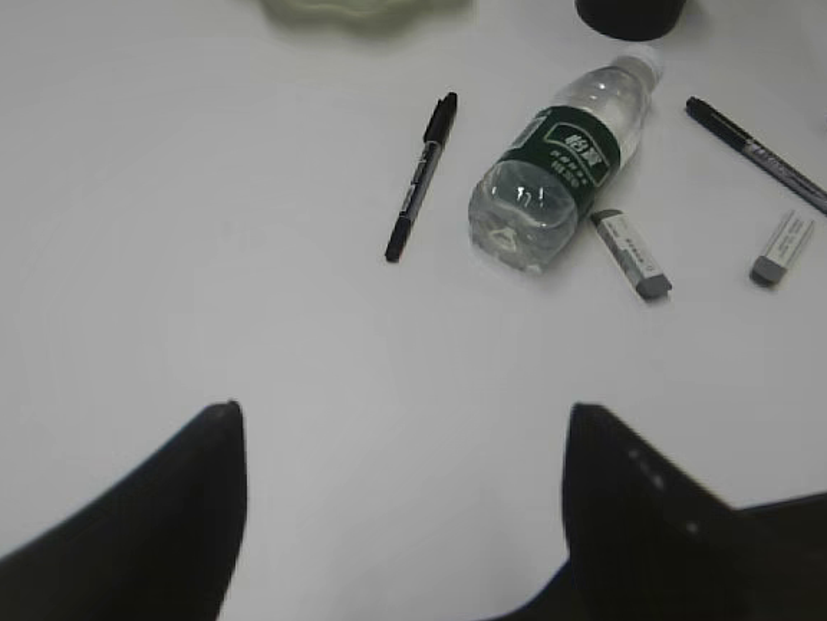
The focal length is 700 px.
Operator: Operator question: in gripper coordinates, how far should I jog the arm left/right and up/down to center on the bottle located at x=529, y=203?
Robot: 7.1 cm right / 3.1 cm down
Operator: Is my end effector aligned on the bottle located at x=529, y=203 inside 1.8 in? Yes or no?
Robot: no
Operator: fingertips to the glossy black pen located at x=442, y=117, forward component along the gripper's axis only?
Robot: 36.6 cm
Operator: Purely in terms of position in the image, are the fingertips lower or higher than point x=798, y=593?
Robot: higher
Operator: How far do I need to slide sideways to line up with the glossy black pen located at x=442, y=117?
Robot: 3.1 cm right
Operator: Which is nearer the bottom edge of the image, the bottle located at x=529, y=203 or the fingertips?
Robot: the fingertips
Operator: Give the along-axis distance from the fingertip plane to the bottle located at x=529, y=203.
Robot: 26.3 cm
